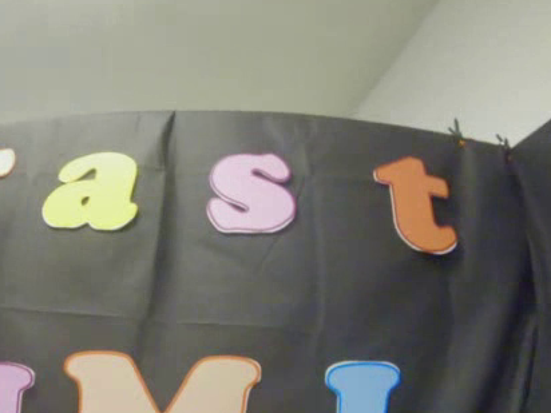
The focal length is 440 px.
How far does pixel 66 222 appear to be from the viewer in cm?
81.8

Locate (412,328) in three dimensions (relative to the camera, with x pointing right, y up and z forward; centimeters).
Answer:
(30.8, -26.8, 86.4)

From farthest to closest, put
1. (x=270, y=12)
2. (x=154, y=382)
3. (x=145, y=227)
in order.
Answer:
(x=270, y=12) → (x=145, y=227) → (x=154, y=382)

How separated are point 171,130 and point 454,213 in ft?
2.35

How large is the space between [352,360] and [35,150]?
2.923 feet

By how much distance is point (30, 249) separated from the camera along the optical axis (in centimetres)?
76.9

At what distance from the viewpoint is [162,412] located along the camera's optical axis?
680 millimetres

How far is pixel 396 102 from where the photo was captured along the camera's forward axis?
1.83 metres

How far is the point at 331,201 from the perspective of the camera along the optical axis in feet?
3.24

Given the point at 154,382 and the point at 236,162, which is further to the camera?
the point at 236,162

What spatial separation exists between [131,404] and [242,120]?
2.610 ft

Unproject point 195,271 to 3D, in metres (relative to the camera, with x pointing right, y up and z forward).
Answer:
(-0.161, -0.151, 0.848)

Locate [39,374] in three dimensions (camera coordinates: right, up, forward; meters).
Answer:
(-0.421, -0.337, 0.629)

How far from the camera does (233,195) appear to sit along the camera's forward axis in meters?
0.96

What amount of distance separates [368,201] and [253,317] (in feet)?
1.35

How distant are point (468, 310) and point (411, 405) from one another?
0.889 feet

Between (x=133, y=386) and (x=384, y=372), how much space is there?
51.3 cm

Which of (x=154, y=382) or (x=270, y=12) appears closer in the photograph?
(x=154, y=382)

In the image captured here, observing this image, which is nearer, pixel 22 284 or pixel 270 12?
pixel 22 284

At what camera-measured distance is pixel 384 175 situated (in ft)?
3.39

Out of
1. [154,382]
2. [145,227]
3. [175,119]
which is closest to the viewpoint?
[154,382]

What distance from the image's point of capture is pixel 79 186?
87.2 cm

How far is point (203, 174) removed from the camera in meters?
0.97
